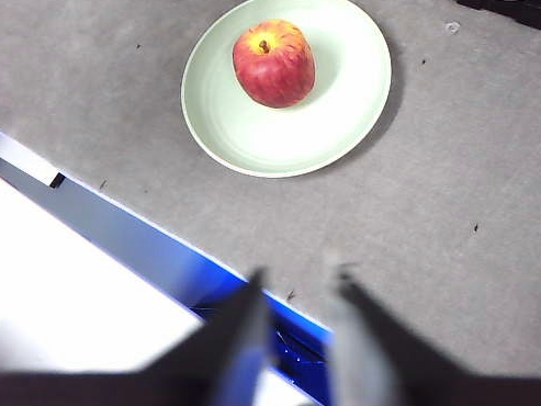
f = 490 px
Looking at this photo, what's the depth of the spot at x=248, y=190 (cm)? 46 centimetres
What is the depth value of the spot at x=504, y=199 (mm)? 400 millimetres
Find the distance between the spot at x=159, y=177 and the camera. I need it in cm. 48 centimetres
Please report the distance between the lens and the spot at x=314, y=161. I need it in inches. 17 inches
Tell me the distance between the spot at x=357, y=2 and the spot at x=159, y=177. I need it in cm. 26 centimetres
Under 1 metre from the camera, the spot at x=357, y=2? Yes
